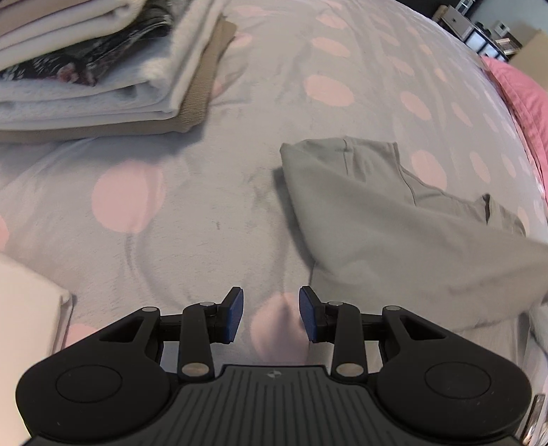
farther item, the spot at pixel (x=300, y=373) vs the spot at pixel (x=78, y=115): The spot at pixel (x=78, y=115).
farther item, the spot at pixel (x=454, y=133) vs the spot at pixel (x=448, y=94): The spot at pixel (x=448, y=94).
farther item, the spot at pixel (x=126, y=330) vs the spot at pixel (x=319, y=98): The spot at pixel (x=319, y=98).
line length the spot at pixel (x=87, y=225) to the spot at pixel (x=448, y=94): 67.5 centimetres.
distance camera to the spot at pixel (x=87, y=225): 17.9 centimetres.
